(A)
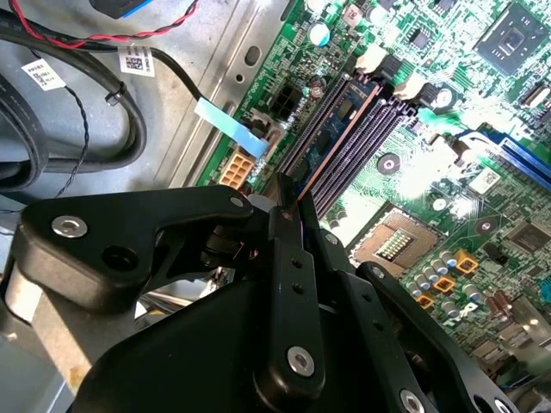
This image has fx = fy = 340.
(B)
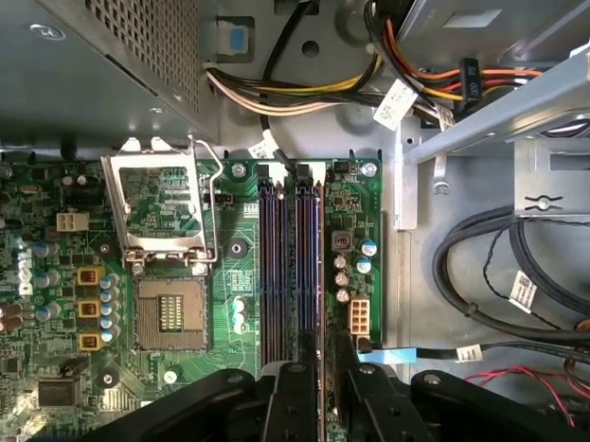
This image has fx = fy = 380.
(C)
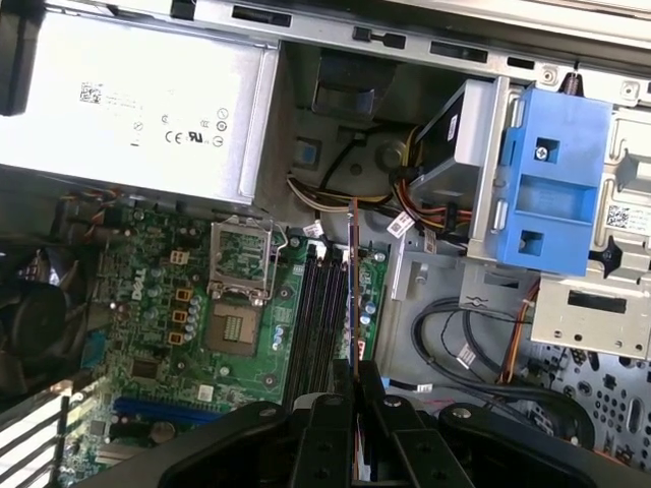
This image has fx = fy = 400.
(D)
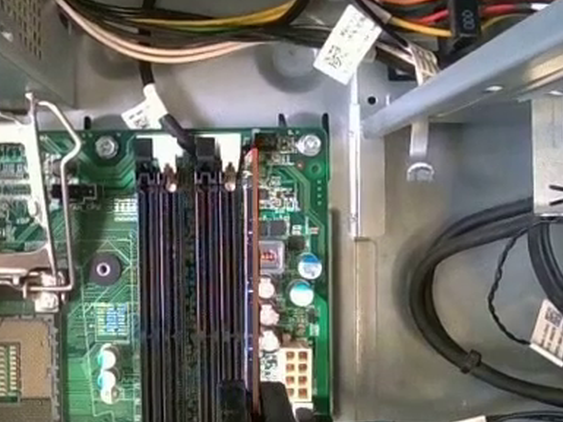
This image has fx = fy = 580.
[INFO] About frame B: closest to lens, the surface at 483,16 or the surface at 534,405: the surface at 483,16
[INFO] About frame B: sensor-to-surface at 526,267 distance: 0.191 m
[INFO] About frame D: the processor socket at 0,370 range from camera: 0.195 m
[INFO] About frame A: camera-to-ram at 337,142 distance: 0.157 m
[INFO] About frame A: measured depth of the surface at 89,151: 0.186 m
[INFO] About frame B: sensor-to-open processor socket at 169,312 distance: 0.210 m
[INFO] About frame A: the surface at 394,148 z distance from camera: 0.172 m
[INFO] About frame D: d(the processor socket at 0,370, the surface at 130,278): 0.057 m
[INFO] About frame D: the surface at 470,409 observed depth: 0.230 m
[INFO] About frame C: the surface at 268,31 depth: 0.184 m
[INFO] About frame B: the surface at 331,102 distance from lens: 0.209 m
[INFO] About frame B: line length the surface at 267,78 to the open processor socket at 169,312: 0.144 m
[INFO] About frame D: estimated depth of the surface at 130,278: 0.202 m
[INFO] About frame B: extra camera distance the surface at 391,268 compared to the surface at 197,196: 0.032 m
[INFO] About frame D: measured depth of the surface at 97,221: 0.200 m
